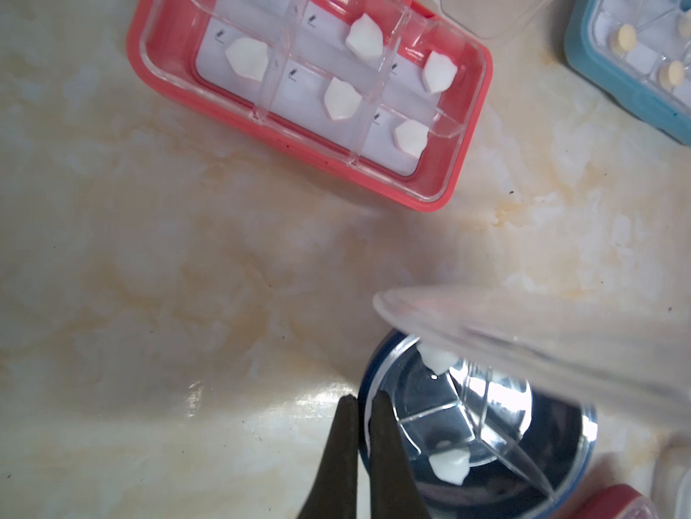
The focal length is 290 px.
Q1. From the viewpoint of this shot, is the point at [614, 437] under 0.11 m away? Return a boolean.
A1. False

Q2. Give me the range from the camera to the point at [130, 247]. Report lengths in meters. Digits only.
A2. 0.104

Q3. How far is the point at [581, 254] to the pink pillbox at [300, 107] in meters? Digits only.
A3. 0.149

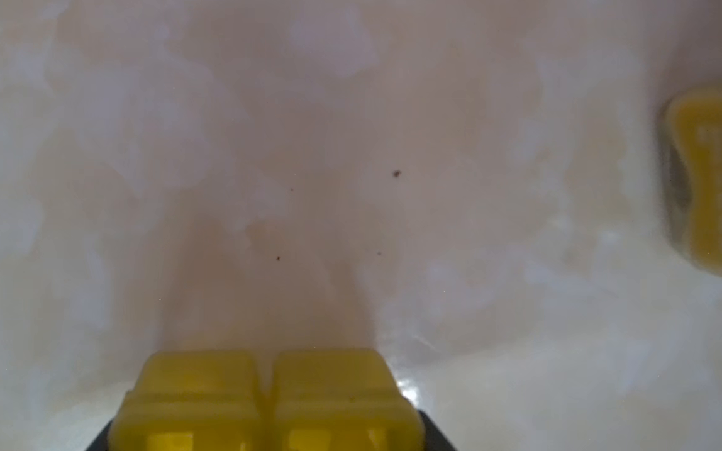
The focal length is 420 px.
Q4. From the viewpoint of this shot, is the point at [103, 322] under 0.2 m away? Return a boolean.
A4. True

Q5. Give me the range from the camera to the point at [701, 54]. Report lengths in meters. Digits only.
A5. 0.123

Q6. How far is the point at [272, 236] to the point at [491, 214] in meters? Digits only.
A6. 0.056

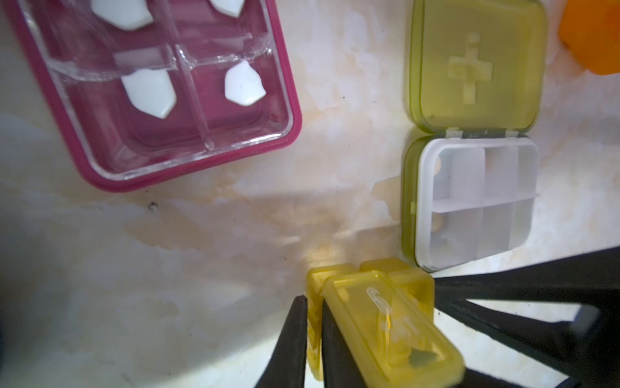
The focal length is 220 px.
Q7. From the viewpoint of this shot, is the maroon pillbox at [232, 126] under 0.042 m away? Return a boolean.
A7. False

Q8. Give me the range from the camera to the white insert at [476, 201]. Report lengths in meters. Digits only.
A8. 0.120

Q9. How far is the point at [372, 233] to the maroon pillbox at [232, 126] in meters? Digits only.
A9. 0.084

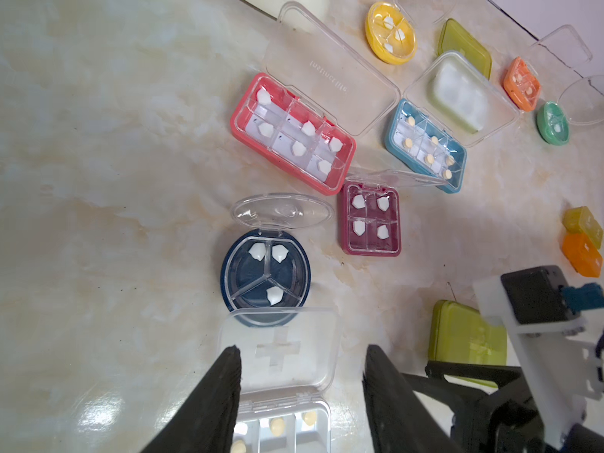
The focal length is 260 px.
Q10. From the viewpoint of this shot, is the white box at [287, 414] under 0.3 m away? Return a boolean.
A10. True

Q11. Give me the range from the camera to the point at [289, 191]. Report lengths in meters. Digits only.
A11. 0.239

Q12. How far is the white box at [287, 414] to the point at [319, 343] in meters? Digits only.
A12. 0.056

